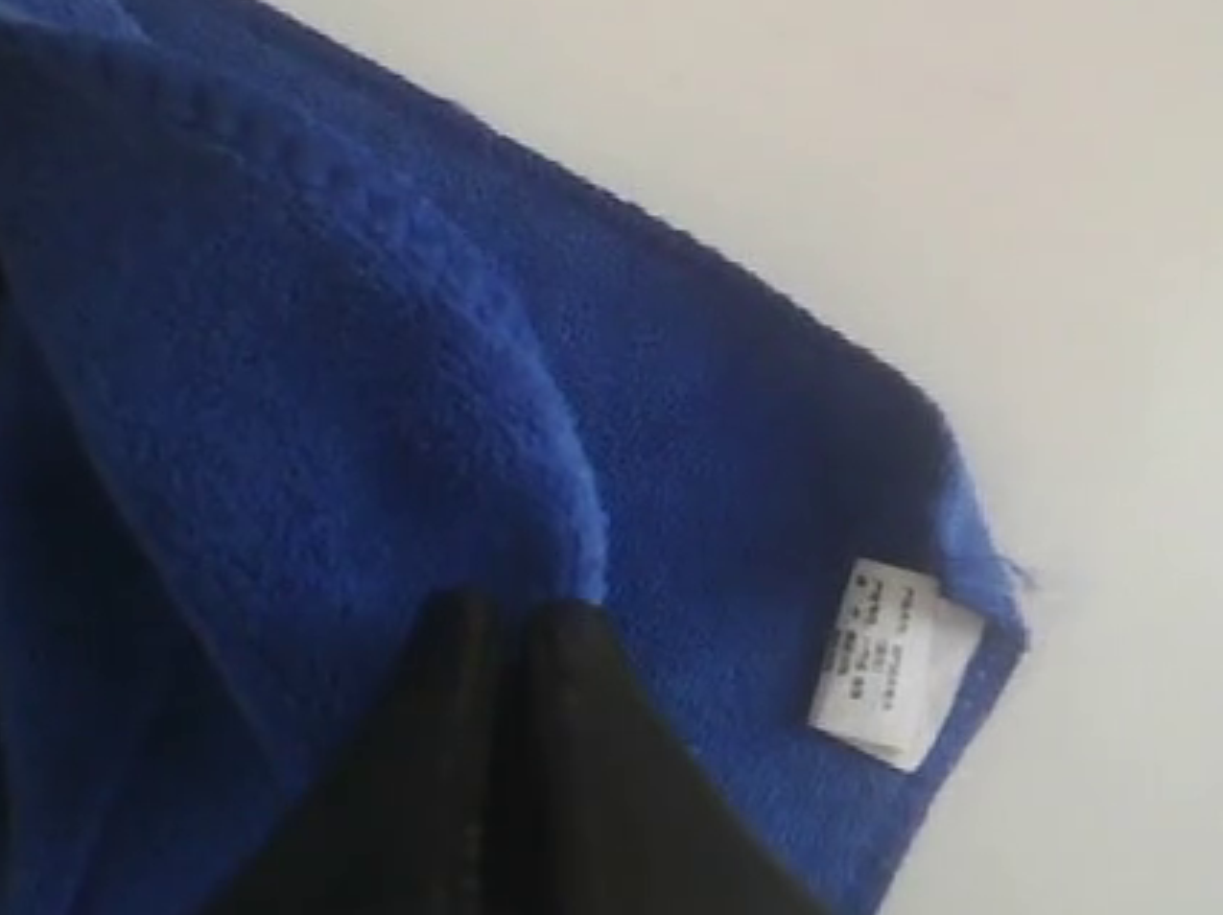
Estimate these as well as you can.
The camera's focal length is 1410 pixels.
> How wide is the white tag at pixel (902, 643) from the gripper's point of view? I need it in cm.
2.0 cm, roughly.
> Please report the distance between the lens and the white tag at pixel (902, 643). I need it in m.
Close to 0.207 m.
